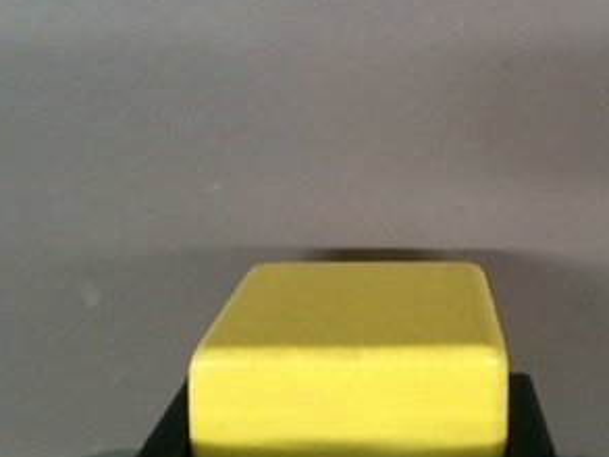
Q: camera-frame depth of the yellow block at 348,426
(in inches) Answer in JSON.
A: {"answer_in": 5}
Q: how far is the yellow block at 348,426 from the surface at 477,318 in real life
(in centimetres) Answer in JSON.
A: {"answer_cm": 3}
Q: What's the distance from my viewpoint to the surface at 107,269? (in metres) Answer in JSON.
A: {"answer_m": 0.21}
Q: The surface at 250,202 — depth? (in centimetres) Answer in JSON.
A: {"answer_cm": 19}
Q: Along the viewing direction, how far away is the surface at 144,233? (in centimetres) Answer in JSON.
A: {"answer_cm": 20}
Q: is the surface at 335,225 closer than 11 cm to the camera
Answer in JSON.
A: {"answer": false}
